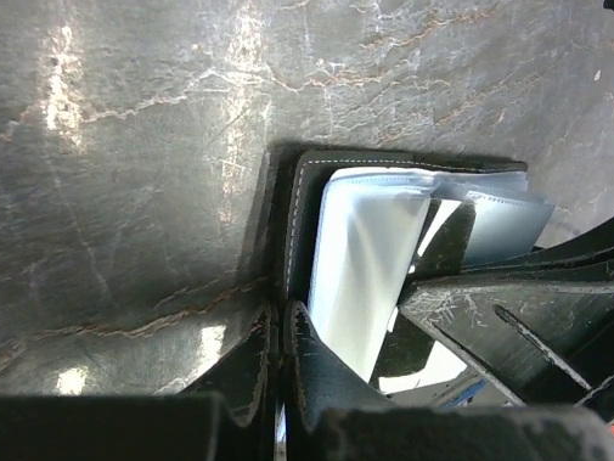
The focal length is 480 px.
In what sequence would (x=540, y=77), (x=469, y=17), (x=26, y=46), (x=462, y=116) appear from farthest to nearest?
1. (x=540, y=77)
2. (x=462, y=116)
3. (x=469, y=17)
4. (x=26, y=46)

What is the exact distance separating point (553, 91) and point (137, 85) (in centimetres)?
21.0

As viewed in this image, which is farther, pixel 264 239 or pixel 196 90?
pixel 264 239

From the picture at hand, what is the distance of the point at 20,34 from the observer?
8.0 centimetres

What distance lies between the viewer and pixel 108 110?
95 millimetres

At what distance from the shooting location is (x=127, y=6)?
90mm

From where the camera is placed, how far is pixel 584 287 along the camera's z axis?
0.174m

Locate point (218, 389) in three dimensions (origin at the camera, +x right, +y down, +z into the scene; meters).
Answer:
(-0.015, 0.027, 0.080)

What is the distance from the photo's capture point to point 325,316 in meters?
0.161

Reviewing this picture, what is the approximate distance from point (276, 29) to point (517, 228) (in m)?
0.140

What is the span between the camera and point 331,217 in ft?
0.475

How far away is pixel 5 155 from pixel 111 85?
0.024 meters

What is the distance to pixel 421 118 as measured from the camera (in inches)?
6.67

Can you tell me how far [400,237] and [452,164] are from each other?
4.8cm

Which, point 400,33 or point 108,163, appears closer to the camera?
point 108,163

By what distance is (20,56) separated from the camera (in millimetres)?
81

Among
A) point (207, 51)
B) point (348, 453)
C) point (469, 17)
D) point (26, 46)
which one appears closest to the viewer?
point (348, 453)

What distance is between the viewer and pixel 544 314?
0.602ft

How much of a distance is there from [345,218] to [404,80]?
4.8 centimetres

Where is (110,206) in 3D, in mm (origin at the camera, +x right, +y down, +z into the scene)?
(-43, -5, 103)

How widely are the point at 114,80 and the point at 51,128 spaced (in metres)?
0.015

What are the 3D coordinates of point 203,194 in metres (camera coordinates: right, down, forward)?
(-0.026, -0.009, 0.118)

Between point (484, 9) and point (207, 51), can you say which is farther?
point (484, 9)
